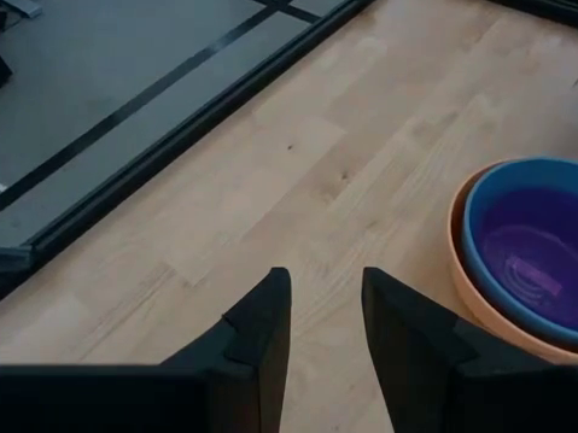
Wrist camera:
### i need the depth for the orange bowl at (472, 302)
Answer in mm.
~278 millimeters

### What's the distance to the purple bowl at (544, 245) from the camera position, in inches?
~13.6 inches

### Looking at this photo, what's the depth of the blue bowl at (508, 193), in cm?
~33.7 centimeters

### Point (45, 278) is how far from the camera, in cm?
~36.3 centimeters

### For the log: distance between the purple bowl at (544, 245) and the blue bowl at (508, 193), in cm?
~6.0 centimeters

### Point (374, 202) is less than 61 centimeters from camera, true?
Yes

